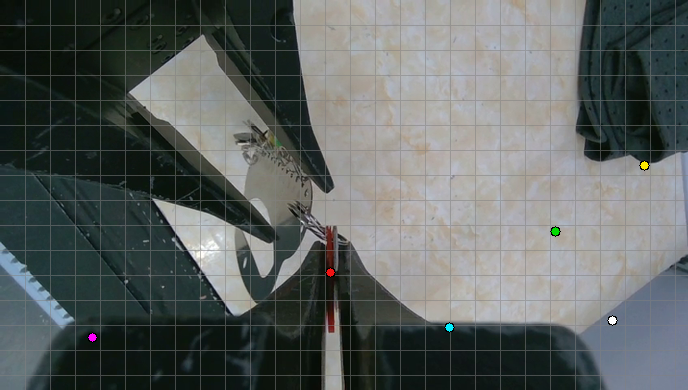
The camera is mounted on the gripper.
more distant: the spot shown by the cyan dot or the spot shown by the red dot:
the spot shown by the red dot
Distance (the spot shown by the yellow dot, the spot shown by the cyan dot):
69.0 cm
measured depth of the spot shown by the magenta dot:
3.2 cm
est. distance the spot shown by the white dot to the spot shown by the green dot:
25.7 cm
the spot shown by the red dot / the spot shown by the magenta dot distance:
8.0 cm
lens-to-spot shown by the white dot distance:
61.5 cm
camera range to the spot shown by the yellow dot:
54.3 cm
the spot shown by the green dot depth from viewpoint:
51.2 cm
